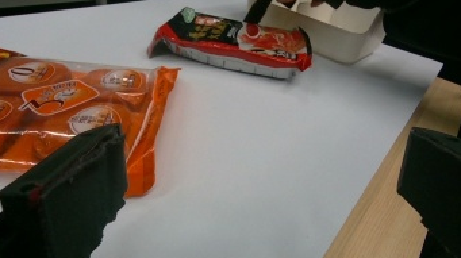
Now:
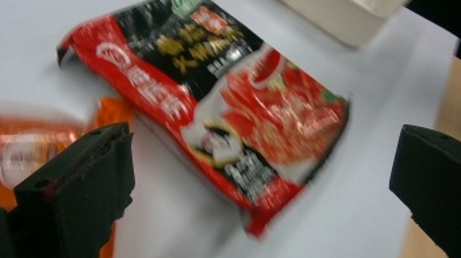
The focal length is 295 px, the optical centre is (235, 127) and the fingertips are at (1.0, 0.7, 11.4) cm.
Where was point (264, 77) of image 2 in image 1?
[255, 34]
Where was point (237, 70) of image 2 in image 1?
[240, 34]
